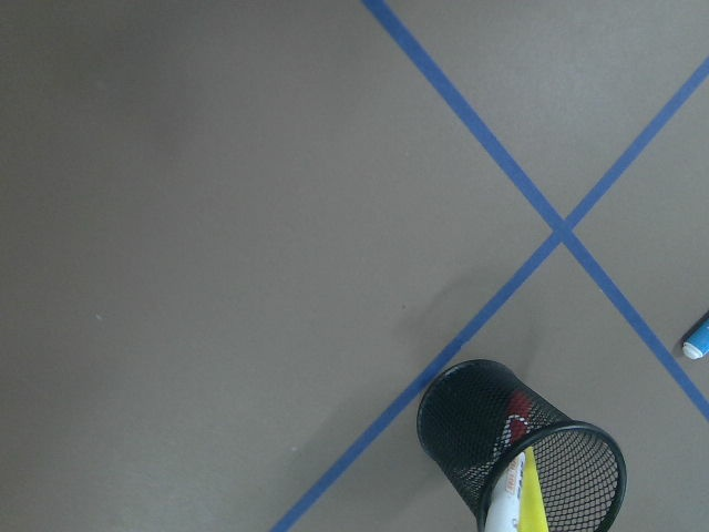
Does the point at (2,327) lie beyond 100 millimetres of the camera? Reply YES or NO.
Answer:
YES
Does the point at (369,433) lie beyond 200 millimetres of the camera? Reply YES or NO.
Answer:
YES
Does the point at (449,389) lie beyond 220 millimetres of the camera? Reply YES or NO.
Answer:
YES
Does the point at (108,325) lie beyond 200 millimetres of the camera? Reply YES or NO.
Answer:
YES
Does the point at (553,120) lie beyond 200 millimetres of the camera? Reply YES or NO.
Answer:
YES
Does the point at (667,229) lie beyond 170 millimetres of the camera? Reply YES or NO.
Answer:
YES
